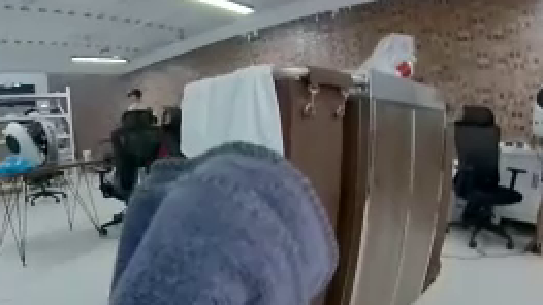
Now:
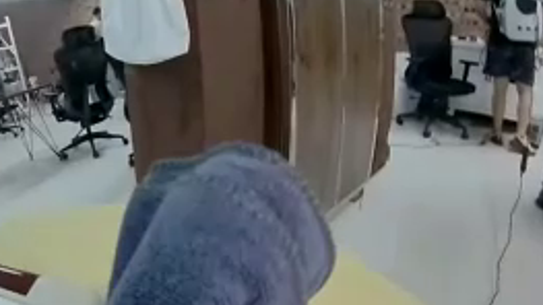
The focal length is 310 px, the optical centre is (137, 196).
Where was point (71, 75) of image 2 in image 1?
[124, 154]
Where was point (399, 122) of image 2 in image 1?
[447, 233]
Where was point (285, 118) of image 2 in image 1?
[356, 236]
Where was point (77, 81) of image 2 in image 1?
[129, 162]
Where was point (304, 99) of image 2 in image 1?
[373, 218]
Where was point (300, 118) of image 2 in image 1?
[368, 237]
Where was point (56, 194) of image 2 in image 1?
[92, 270]
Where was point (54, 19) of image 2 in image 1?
[111, 96]
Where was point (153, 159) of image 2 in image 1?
hidden
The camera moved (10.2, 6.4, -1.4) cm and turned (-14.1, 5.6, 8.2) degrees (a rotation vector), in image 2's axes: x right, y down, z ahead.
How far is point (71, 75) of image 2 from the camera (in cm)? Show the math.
Match in image 1: (124, 154)
Lens distortion: too large to triangulate
Depth ≈ 247.6 cm
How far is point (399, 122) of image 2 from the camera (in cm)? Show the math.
Match in image 1: (447, 233)
Lens distortion: too large to triangulate
Depth ≈ 227.7 cm
